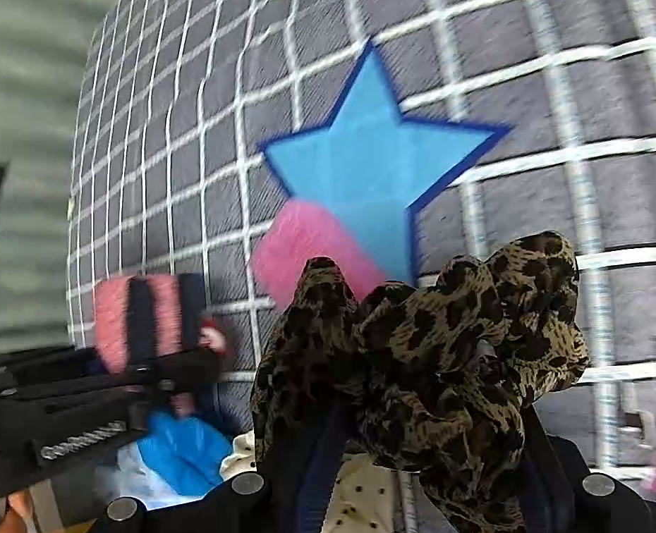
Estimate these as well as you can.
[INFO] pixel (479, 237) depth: 151 mm
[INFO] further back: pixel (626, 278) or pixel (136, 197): pixel (136, 197)
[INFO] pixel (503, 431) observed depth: 79 mm
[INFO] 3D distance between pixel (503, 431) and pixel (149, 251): 287 mm
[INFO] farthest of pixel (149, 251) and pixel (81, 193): pixel (81, 193)
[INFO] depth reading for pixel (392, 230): 175 mm
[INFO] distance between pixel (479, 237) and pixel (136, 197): 279 mm
